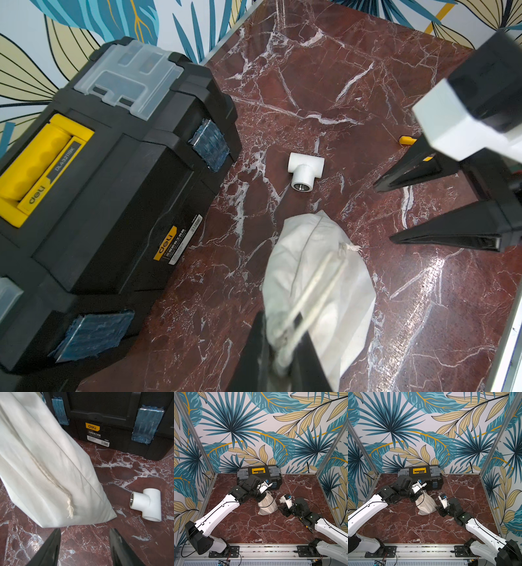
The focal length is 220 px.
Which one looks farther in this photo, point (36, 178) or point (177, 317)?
point (177, 317)

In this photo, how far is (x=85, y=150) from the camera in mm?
268

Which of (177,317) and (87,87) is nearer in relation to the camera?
(87,87)

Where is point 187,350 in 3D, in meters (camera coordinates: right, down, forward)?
(-0.110, 0.221, 0.347)

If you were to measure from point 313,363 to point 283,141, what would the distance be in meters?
0.406

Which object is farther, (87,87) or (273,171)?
(273,171)

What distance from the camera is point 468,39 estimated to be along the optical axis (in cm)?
47.3

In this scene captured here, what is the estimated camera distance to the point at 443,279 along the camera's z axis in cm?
31.2

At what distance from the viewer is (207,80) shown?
290 mm

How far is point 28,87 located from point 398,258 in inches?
24.78

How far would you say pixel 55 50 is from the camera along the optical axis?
0.370m

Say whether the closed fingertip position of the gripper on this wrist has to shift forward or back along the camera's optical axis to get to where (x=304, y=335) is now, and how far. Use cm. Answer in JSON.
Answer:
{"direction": "back", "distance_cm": 2.0}

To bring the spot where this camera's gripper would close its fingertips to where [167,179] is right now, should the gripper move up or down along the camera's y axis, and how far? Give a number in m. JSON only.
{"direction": "up", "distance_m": 0.069}

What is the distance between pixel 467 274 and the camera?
0.308 metres

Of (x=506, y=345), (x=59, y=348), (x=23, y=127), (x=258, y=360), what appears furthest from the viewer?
(x=23, y=127)

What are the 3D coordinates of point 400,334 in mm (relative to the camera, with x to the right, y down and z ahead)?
(201, 186, 301)

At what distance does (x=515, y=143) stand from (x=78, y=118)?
1.327ft

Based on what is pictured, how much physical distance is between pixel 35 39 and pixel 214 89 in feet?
0.930

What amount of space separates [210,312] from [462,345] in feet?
1.207

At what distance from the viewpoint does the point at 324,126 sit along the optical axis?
433 mm

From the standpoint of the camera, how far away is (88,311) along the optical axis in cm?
25.0

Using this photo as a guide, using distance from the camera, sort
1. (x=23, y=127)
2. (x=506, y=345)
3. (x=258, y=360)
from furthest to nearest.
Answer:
1. (x=23, y=127)
2. (x=506, y=345)
3. (x=258, y=360)

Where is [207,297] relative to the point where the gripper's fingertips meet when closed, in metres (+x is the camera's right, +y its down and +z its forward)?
(-0.093, 0.105, 0.271)

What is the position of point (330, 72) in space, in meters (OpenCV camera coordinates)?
(0.156, -0.256, 0.475)

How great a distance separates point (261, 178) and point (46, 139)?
0.295 m

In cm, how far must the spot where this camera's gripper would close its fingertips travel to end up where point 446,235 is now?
15.0

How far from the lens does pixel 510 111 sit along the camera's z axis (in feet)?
0.293
